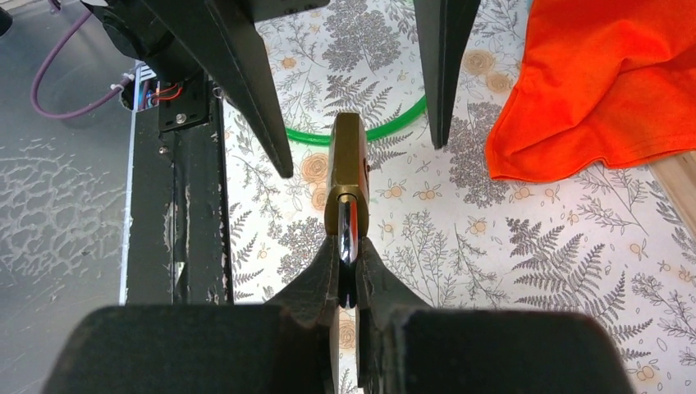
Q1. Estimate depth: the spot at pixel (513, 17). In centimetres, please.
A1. 45.2 centimetres

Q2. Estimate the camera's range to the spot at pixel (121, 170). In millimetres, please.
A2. 468 millimetres

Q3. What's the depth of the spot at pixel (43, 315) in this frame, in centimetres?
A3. 40.7 centimetres

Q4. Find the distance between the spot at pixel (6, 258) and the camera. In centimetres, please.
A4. 44.6 centimetres

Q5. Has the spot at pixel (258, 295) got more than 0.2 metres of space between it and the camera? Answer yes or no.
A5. yes

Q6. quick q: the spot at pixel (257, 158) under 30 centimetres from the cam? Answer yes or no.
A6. no

